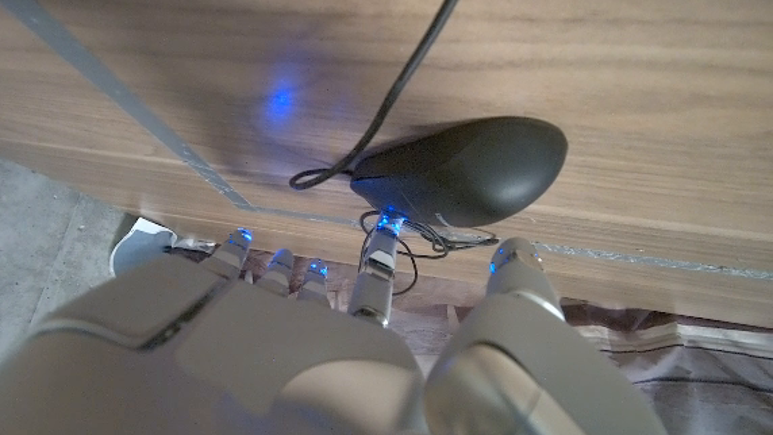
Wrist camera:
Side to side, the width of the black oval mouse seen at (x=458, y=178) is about 4.8 cm.
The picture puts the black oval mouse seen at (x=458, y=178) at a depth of 13.5 cm.
